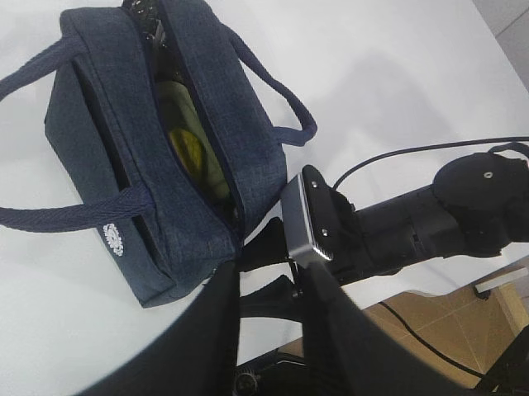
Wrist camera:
Should someone behind the camera, looking the same way, grab the lunch box near x=178, y=104 with their right or left hand if they want to reach across their body?
right

From the camera's view, if a tape measure were pulled out from the lemon near x=189, y=150 to reach the gripper, which way would it extend, left or right?
right

If this image were displayed mirrored, would the part of the lunch bag near x=157, y=157 show up on the right or left half?
right

A card covers exactly one half of the image, left or right. Which half must it be if the part of the lunch box near x=178, y=104 is showing?
right

